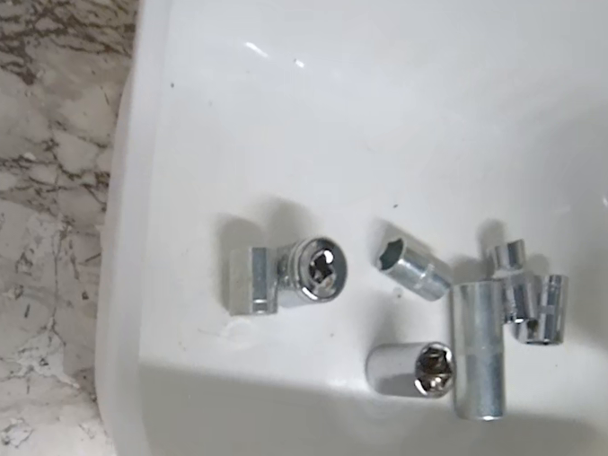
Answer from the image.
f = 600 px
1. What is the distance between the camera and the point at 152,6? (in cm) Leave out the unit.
12.7
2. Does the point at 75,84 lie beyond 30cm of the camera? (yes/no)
No
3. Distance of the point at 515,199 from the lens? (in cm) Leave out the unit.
27.1
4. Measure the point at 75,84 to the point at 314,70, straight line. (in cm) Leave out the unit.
8.2
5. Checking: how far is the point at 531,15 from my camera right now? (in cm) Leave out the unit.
21.5
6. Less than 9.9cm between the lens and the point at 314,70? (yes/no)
No
